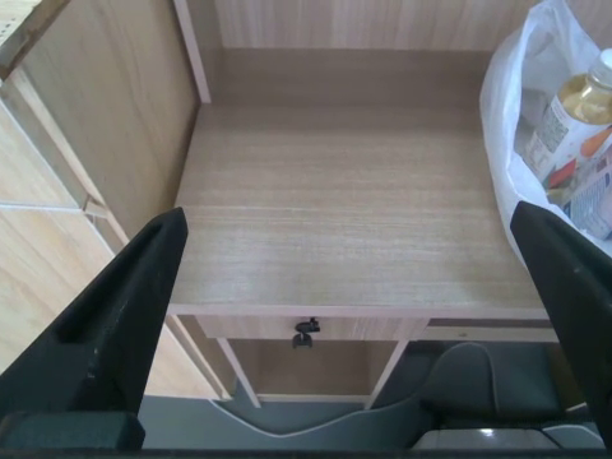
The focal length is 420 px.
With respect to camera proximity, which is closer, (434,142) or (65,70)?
(65,70)

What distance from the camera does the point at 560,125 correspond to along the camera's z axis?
453 millimetres

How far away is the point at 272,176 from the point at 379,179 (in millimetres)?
139

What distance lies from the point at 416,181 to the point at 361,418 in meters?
0.720

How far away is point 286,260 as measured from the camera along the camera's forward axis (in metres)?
0.471

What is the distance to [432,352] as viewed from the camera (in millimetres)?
1124

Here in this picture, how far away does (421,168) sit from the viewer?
21.90 inches

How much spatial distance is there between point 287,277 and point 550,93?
17.56 inches

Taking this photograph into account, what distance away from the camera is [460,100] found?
0.641 m

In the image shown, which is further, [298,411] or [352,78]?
[298,411]

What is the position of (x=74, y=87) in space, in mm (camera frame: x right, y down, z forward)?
(-188, -116, 341)

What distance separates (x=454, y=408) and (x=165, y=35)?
103.0cm

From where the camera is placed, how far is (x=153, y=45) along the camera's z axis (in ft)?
1.573

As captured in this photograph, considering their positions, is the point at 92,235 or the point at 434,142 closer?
the point at 92,235

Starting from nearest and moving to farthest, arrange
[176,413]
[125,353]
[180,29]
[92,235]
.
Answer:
[125,353], [92,235], [180,29], [176,413]

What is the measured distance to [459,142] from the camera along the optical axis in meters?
0.588

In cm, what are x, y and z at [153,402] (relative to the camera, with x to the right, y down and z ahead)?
(-38.6, 43.9, 104.9)

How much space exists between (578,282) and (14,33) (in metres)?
0.344

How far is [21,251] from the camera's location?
44.8 centimetres

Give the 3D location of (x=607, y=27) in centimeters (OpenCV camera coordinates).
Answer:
(49.0, -32.9, 67.4)

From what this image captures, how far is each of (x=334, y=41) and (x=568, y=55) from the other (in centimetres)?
34.4

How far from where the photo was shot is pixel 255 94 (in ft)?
2.103

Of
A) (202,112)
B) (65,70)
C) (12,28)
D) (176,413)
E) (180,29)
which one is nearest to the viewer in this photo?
(12,28)
